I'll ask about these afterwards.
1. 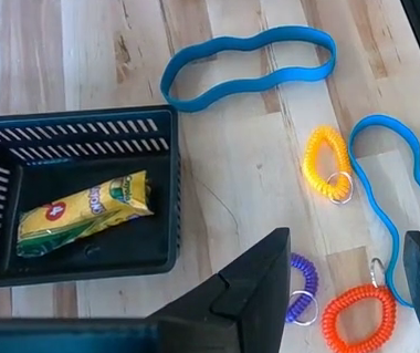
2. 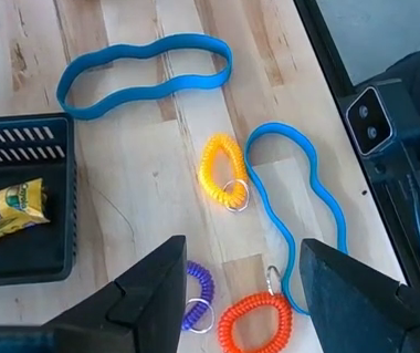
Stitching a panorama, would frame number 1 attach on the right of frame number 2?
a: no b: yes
a
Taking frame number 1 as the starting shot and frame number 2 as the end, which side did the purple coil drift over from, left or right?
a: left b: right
b
